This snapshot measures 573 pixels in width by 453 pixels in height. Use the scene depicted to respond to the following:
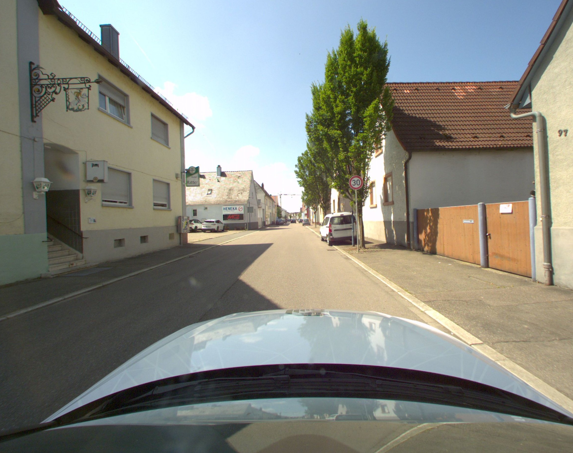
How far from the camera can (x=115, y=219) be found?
10389mm

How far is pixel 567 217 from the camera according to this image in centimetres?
402

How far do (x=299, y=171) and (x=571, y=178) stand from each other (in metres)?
19.6

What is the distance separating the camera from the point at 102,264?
954 centimetres

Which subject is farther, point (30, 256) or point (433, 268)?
point (30, 256)

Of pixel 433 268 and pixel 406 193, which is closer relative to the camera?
pixel 433 268

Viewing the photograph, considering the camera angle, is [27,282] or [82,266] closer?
[27,282]

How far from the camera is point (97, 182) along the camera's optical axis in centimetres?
893

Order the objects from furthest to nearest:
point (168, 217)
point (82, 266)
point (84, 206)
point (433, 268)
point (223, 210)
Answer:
point (223, 210), point (168, 217), point (84, 206), point (82, 266), point (433, 268)

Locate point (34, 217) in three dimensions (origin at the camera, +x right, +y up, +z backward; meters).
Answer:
(-7.17, 0.26, -7.36)

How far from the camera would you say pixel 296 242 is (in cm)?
1515

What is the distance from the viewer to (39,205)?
7470 millimetres

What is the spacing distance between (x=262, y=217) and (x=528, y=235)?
145 feet

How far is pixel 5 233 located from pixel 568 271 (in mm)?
12664

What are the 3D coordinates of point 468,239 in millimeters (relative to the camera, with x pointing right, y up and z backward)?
(5376, -372, -6718)

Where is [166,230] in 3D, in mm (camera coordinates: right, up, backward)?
(-6732, -217, -14023)

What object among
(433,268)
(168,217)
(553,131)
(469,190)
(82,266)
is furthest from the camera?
(168,217)

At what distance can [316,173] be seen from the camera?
882 inches

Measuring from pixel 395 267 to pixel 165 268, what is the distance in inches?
296

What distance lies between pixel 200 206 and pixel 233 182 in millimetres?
6186

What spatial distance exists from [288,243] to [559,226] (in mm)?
11698

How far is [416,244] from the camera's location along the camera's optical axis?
960 centimetres

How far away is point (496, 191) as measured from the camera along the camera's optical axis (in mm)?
9605
